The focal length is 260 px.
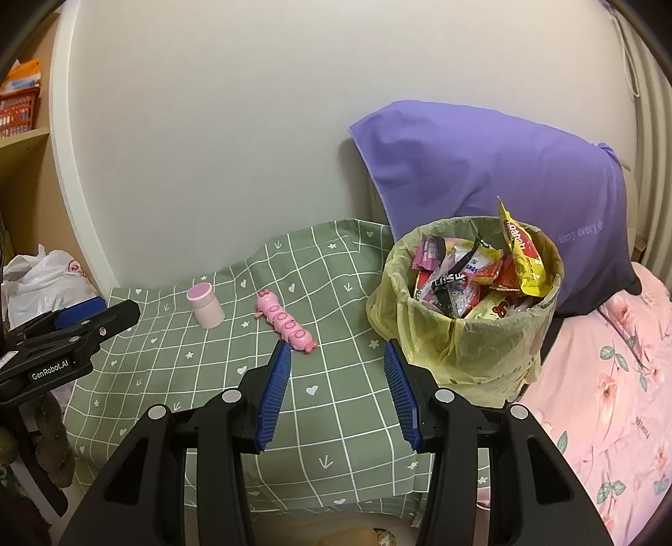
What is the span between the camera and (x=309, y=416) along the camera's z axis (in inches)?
10.93

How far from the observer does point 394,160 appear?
0.41 metres

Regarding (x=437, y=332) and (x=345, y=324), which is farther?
(x=345, y=324)

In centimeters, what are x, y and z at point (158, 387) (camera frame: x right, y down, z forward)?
(-27.7, 16.4, 31.3)

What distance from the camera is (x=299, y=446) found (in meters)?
0.24

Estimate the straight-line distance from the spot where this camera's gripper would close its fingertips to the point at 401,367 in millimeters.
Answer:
41

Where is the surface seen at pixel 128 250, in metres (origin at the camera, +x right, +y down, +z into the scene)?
(-0.463, -0.071, 0.444)

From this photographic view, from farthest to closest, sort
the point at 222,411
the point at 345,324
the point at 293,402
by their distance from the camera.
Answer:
the point at 345,324
the point at 293,402
the point at 222,411

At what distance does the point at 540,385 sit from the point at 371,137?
572 millimetres

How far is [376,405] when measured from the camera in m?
0.28

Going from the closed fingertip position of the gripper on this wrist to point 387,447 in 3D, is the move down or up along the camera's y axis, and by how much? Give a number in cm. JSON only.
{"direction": "down", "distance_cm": 14.1}

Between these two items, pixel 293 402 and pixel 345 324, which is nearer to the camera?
pixel 293 402

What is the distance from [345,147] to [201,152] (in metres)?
0.27

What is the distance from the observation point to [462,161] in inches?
14.49

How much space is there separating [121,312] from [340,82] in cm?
47.8

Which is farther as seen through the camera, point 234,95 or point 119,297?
point 119,297

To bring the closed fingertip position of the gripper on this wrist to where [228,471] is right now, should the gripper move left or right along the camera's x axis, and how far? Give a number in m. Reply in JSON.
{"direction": "left", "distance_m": 0.026}

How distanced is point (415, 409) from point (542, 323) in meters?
0.23

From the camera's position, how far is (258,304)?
43.5 cm

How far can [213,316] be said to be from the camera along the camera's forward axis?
419 millimetres

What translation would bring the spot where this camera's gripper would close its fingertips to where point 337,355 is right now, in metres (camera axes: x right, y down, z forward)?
(0.001, 0.066, 0.225)

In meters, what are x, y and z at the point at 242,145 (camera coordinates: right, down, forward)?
(-0.169, -0.247, 0.406)

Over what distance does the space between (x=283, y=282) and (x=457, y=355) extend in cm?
31.3

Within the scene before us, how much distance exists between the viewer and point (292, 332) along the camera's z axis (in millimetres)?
372

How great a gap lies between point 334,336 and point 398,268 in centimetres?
13.9

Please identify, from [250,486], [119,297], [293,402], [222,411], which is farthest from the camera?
[119,297]

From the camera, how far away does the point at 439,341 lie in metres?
0.25
